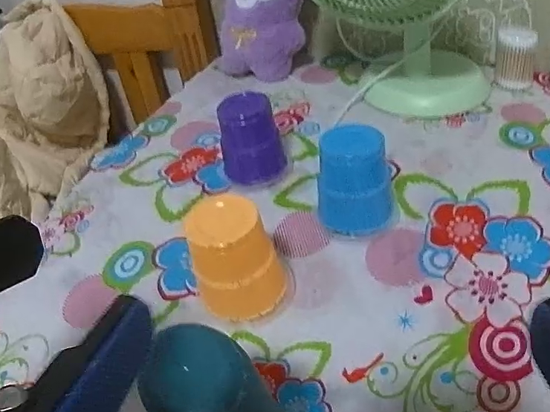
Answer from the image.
Q: If this photo were mirrored by mistake, on which side of the orange cup located at (238, 266) would the blue cup located at (353, 169) appear, right or left?
A: Left.
Q: If this picture were rotated 90 degrees clockwise, which of the purple cup located at (250, 139) or the orange cup located at (238, 266) would be further left?
A: The orange cup.
Q: Counting pixel columns from the left edge, does the blue cup located at (353, 169) sit in a lower-numbered column than the purple cup located at (250, 139)?
A: No.
Q: In a top-to-bottom list of what's in the photo, would the orange cup located at (238, 266) be placed ahead of the blue cup located at (353, 169)?
A: No.
